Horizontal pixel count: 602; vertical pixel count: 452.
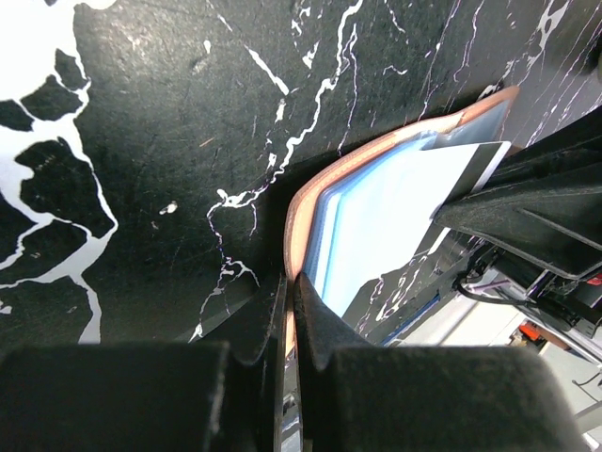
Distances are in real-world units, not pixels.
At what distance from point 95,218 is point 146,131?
2.3 centimetres

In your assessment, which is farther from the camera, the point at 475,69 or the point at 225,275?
the point at 475,69

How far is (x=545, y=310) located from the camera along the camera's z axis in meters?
0.452

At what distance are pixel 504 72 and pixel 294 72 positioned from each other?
0.139 metres

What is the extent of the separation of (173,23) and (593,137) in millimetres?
189

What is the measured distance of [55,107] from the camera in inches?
2.46

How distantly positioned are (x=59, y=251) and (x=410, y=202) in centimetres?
13.3

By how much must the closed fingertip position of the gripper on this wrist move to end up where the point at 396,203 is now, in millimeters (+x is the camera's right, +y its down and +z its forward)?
(45, -29, 5)

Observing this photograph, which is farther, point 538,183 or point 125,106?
point 538,183

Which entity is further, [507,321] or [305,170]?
[507,321]

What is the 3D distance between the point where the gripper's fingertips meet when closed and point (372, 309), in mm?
152

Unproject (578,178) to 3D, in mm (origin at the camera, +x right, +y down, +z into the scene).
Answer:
(122, -22, 156)

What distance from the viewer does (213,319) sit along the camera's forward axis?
0.138 metres

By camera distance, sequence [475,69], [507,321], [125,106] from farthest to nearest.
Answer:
[507,321] > [475,69] > [125,106]

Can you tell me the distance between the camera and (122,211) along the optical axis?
84mm

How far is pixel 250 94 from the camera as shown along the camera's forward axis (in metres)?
0.088

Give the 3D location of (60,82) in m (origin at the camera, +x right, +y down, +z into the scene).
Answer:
(-0.039, -0.024, 0.061)

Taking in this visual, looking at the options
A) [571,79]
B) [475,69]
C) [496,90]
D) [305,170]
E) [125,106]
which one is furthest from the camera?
[571,79]

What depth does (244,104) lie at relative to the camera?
0.290 ft

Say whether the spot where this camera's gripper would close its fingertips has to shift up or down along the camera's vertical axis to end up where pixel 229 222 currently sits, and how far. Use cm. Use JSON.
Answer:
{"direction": "up", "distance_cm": 2.1}

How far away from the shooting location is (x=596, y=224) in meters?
0.171

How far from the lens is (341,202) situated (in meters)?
0.120

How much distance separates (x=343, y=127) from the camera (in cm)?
12.0

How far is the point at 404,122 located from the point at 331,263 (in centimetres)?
6.2

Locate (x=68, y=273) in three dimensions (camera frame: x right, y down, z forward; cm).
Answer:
(-5.2, 1.0, 8.4)

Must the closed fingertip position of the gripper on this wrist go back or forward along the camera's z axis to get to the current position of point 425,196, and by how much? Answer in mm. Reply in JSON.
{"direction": "forward", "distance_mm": 19}

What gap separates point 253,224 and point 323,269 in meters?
0.036
